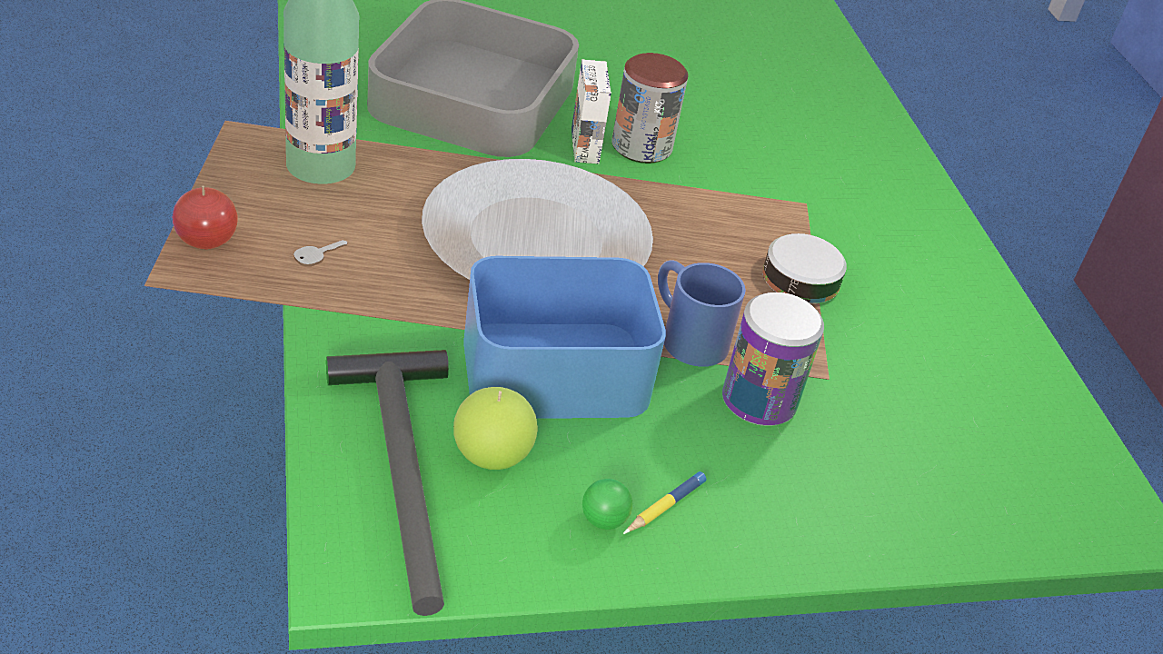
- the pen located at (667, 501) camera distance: 3.8 feet
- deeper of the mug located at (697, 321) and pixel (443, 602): the mug located at (697, 321)
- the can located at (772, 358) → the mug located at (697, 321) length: 0.3 feet
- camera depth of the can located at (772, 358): 3.9 feet
